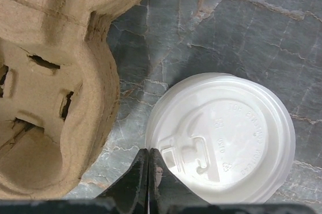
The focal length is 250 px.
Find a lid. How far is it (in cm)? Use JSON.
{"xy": [221, 140], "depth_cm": 15.4}
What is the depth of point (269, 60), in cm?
18.1
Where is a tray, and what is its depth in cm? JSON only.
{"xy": [2, 94], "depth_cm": 16.9}
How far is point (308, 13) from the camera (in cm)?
16.9
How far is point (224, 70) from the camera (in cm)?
18.5
